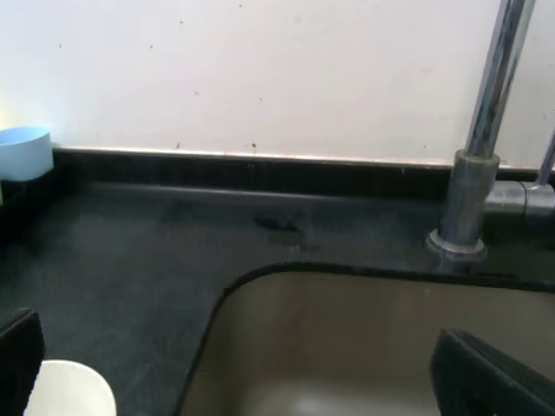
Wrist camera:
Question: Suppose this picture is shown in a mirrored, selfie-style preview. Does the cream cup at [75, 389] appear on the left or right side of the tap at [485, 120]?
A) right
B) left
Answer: A)

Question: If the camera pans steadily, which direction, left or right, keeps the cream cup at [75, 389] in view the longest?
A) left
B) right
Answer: A)

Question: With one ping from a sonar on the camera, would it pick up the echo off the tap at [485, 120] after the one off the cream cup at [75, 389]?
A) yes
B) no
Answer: A)

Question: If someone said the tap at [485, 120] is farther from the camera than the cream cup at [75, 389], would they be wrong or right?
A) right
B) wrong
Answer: A)

